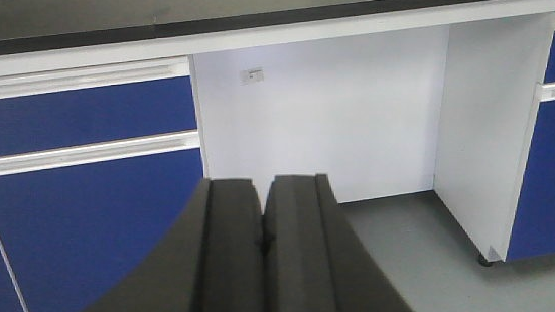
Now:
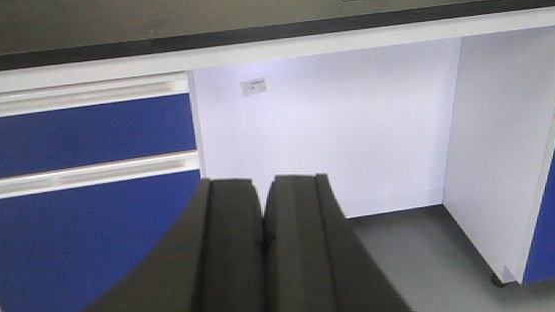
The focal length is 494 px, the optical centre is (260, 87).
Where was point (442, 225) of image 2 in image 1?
[433, 210]
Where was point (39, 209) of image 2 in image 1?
[50, 185]
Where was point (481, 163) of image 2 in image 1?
[469, 149]
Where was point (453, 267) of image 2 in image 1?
[442, 248]
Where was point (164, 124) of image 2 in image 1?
[167, 105]
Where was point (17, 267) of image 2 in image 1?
[29, 240]
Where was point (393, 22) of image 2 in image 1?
[379, 10]
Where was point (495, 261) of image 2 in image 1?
[481, 241]
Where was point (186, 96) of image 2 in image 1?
[187, 78]
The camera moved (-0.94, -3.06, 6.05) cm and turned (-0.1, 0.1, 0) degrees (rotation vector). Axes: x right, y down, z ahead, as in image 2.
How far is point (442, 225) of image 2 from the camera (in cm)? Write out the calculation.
Same point in image 1: (433, 210)
Lens distortion: small
Without the rotation = (433, 210) rotated by (0.1, -0.1, 0) degrees = (432, 209)
Disparity in y = 209 - 225 = -16 px
Pixels from centre = 209 - 87 = 122 px
Depth = (focal length · move down - pixels from centre · move ahead) / disparity = (494 · (-3.06) - 122 · 6.05) / (-16) = (-1511.64 - 738.1) / (-16) = -2249.74 / (-16) = 140.6 cm
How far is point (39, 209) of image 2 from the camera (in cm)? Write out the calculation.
Same point in image 1: (50, 185)
Lens distortion: small
Without the rotation = (50, 185) rotated by (0.1, -0.1, 0) degrees = (49, 184)
Disparity in y = 184 - 209 = -25 px
Pixels from centre = 184 - 87 = 97 px
Depth = (focal length · move down - pixels from centre · move ahead) / disparity = (494 · (-3.06) - 97 · 6.05) / (-25) = (-1511.64 - 586.85) / (-25) = -2098.49 / (-25) = 83.9 cm
